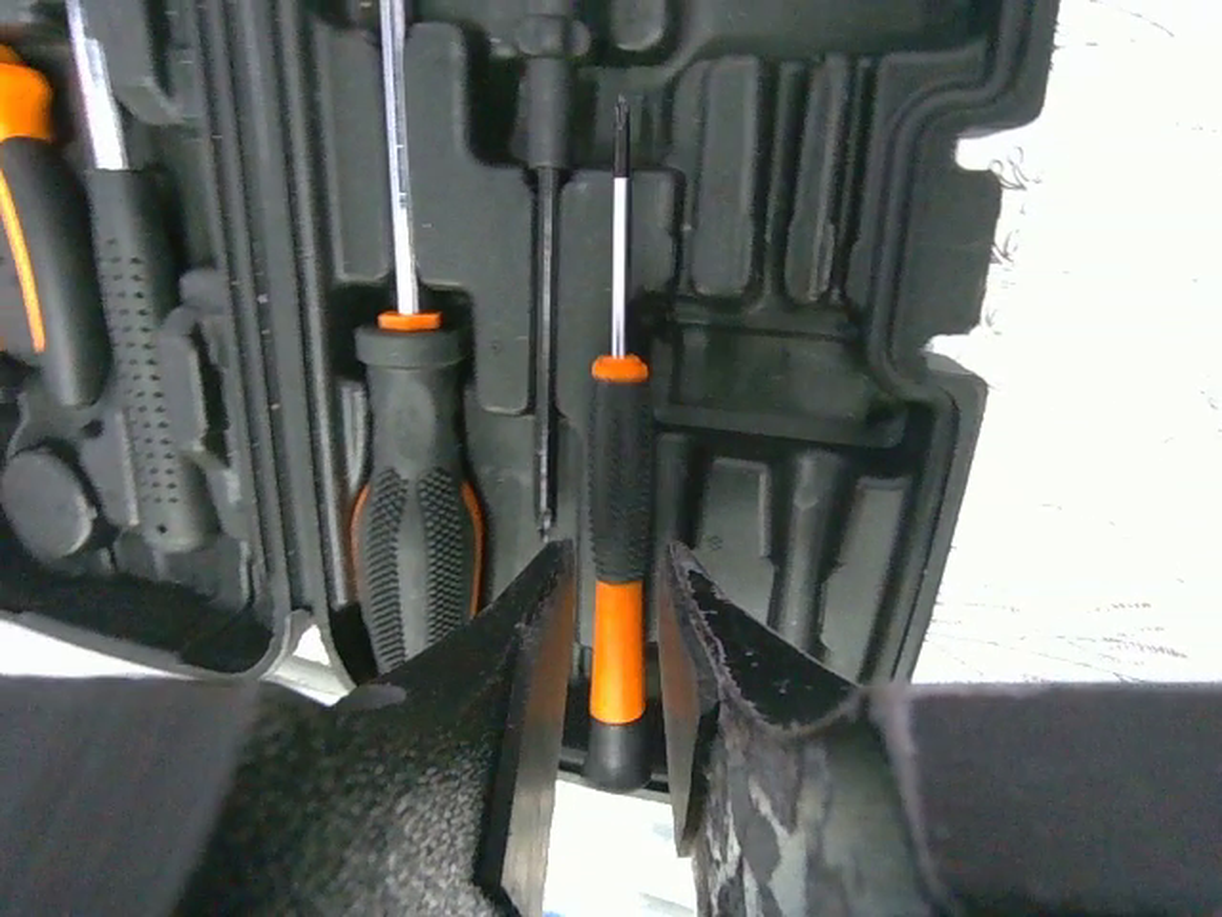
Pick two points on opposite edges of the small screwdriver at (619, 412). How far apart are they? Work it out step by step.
Physical size ≈ 14.3 cm
Edge pixels: (617, 790), (621, 98)
Size in the image = √((621 - 617)² + (790 - 98)²) = 692 px
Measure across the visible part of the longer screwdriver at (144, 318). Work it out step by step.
Physical size ≈ 13.1 cm
Edge pixels: (100, 44), (182, 551)
Size in the image = √((182 - 100)² + (551 - 44)²) = 514 px
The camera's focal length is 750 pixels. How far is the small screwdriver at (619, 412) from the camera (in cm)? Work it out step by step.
Distance = focal length × physical size / size in the image = 750 × 14.3 / 692 = 15.5 cm
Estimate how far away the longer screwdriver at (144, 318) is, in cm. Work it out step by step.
Distance = focal length × physical size / size in the image = 750 × 13.1 / 514 = 19.1 cm
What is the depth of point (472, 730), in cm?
6.1
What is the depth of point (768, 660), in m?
0.086
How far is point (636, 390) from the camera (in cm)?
14.5
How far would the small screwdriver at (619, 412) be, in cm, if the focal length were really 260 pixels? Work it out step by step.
Distance = focal length × physical size / size in the image = 260 × 14.3 / 692 = 5.4 cm
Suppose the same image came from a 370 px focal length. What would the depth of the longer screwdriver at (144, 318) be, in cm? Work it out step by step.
Distance = focal length × physical size / size in the image = 370 × 13.1 / 514 = 9.4 cm
